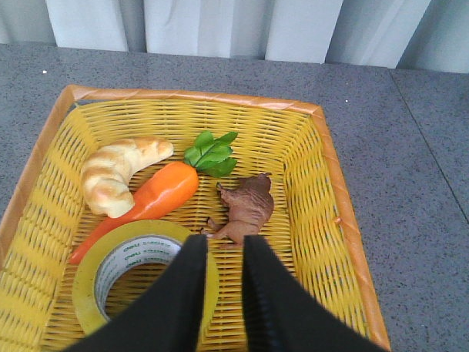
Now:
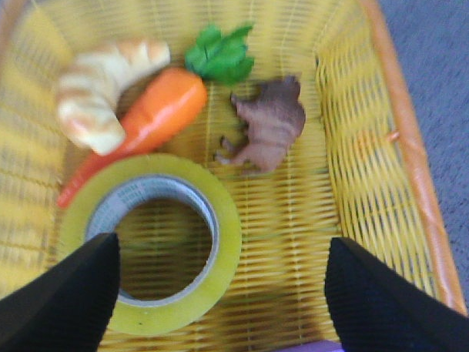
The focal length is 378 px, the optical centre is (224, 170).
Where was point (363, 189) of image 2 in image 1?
[316, 263]
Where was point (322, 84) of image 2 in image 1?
[288, 184]
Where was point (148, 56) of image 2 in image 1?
[157, 150]
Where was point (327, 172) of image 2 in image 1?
[290, 251]
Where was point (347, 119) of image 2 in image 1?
[306, 209]
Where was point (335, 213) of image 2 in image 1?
hidden
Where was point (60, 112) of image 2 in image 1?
[87, 184]
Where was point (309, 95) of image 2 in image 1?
[278, 191]
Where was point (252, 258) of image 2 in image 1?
[227, 318]
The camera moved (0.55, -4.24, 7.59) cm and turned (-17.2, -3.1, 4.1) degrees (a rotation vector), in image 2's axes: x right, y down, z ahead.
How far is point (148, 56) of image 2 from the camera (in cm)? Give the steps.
Match in image 1: (157, 150)
Lens distortion: small
Without the rotation = (157, 150) rotated by (17.2, 3.1, -4.1) degrees = (169, 36)
Disparity in x = 169 - 148 = 21 px
Pixels from centre = 169 - 224 = -55 px
Depth = (focal length · move right - pixels from centre · move ahead) / disparity = (378 · 0.55 - (-55) · 7.59) / 21 = (207.9 - (-417.45)) / 21 = 625.35 / 21 = 29.8 cm
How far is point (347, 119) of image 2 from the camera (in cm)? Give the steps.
Match in image 1: (306, 209)
Lens distortion: small
Without the rotation = (306, 209) rotated by (17.2, 3.1, -4.1) degrees = (328, 87)
Disparity in y = 87 - 119 = -32 px
Pixels from centre = 87 - 170 = -83 px
Depth = (focal length · move down - pixels from centre · move ahead) / disparity = (378 · (-4.24) - (-83) · 7.59) / (-32) = (-1602.72 - (-629.97)) / (-32) = -972.75 / (-32) = 30.4 cm
